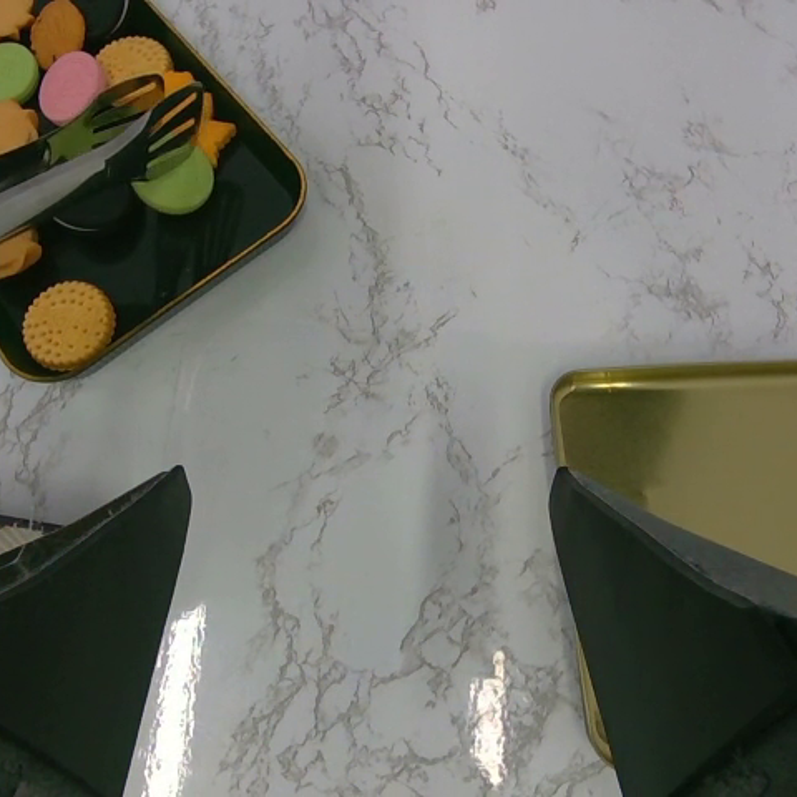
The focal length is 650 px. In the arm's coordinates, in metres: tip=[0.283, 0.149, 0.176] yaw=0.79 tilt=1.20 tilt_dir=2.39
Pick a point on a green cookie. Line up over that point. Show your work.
Green cookie: pixel (2, 73)
Spot straight below the gripper: (392, 559)
Offset right in the image ~ -0.230 m
Offset up in the image ~ 0.285 m
Image right, in the arm's axes = (cos(yaw), sin(yaw)) = (cos(0.79), sin(0.79)) = (0.704, 0.710)
Image up, in the arm's axes = (-sin(yaw), cos(yaw)) = (-0.710, 0.704)
Move = offset right * image right + offset up * image up = -0.230 * (0.704, 0.710) + 0.285 * (-0.710, 0.704) = (-0.364, 0.037) m
Goal = tip + move = (0.283, 0.149) + (-0.364, 0.037) = (-0.081, 0.186) m
Length of the move = sqrt((-0.364)**2 + 0.037**2) = 0.366 m
Lined up to begin with (within 0.02 m)? 0.366 >= 0.02, so no
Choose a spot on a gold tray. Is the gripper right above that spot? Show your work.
Gold tray: pixel (769, 457)
Spot straight below the gripper: (392, 559)
Offset right in the image ~ 0.181 m
Offset up in the image ~ 0.044 m
Image right, in the arm's axes = (cos(yaw), sin(yaw)) = (cos(0.79), sin(0.79)) = (0.704, 0.710)
Image up, in the arm's axes = (-sin(yaw), cos(yaw)) = (-0.710, 0.704)
Move = offset right * image right + offset up * image up = 0.181 * (0.704, 0.710) + 0.044 * (-0.710, 0.704) = (0.096, 0.159) m
Goal = tip + move = (0.283, 0.149) + (0.096, 0.159) = (0.379, 0.308) m
Length of the move = sqrt(0.096**2 + 0.159**2) = 0.186 m
Lined up (within 0.02 m)? 0.186 >= 0.02, so no
